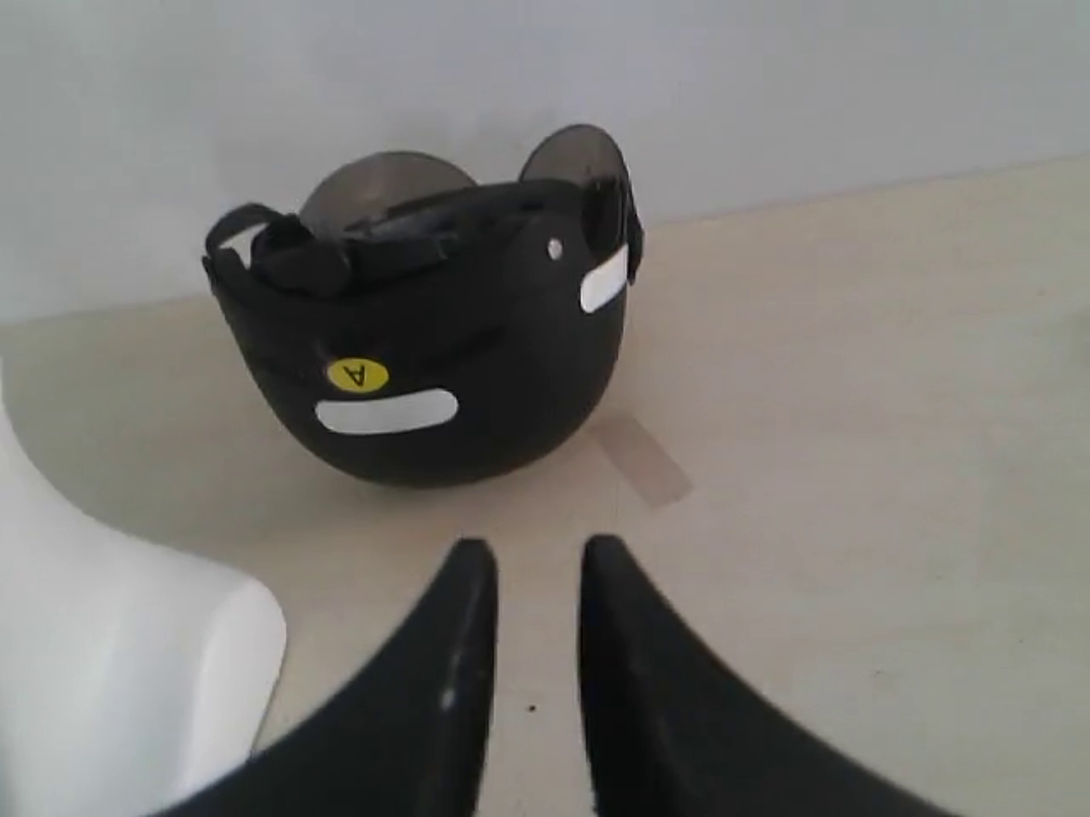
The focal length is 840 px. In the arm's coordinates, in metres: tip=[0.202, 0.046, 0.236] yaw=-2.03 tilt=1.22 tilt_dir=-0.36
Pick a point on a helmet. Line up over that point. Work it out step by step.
Helmet: at (435, 365)
Where the gripper would land: below the image
Offset right in the image ≈ -0.076 m
Offset up in the image ≈ 0.206 m
Image right, in the arm's axes = (cos(yaw), sin(yaw)) = (cos(-2.03), sin(-2.03)) = (-0.443, -0.896)
Image up, in the arm's axes = (-sin(yaw), cos(yaw)) = (0.896, -0.443)
Move = offset right * image right + offset up * image up = -0.076 * (-0.443, -0.896) + 0.206 * (0.896, -0.443) = (0.218, -0.023) m
Goal = tip + move = (0.202, 0.046) + (0.218, -0.023) = (0.420, 0.023) m
Length of the move = sqrt(0.218^2 + (-0.023)^2) = 0.219 m
Lined up before moving (within 0.02 m)? 0.219 >= 0.02, so no
